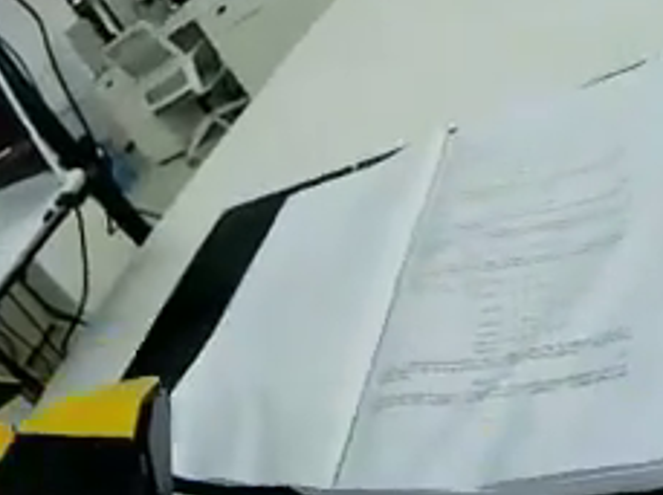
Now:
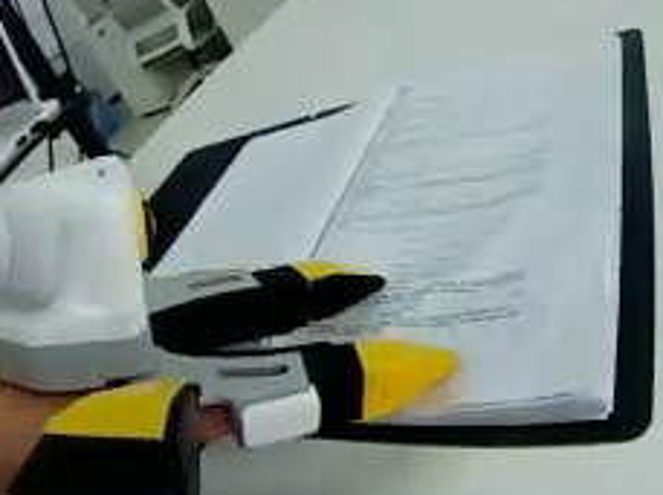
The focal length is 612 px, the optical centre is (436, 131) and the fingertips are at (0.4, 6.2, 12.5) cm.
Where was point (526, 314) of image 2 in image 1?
[636, 374]
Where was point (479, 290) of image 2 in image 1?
[580, 352]
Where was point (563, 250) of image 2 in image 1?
out of view
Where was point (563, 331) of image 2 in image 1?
out of view
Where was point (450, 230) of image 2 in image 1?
[533, 285]
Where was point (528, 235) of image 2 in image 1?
[622, 287]
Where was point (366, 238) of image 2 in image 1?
[442, 299]
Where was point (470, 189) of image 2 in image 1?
[547, 238]
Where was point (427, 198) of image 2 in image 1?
[501, 251]
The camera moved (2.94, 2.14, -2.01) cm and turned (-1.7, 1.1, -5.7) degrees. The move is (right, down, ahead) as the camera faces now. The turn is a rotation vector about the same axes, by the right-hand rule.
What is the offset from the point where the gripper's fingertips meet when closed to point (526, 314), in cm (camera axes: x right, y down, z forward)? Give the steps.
Same point in image 1: (636, 374)
Lens distortion: too large to triangulate
Estimated depth ≈ 25.4 cm
Right of the camera ≈ 3.8 cm
Down from the camera ≈ 7.9 cm
Offset = (right, down, depth) - fingertips = (3.8, 7.9, 25.4) - (0.4, 6.2, 12.5) = (3.4, 1.7, 12.9) cm
Between the fingers? no
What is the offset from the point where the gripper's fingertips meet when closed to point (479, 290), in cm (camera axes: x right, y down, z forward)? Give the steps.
Same point in image 1: (580, 352)
Lens distortion: too large to triangulate
Estimated depth ≈ 28.0 cm
Right of the camera ≈ 2.0 cm
Down from the camera ≈ 7.5 cm
Offset = (right, down, depth) - fingertips = (2.0, 7.5, 28.0) - (0.4, 6.2, 12.5) = (1.6, 1.3, 15.5) cm
Between the fingers? no
